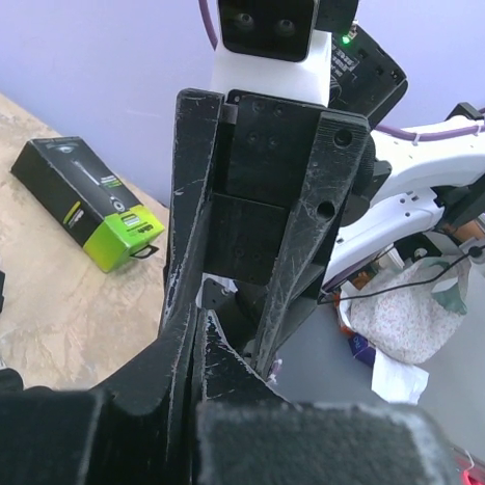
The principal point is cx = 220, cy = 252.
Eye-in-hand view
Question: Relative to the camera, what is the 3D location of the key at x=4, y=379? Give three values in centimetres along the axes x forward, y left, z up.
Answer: (33.3, 17.9, -10.5)

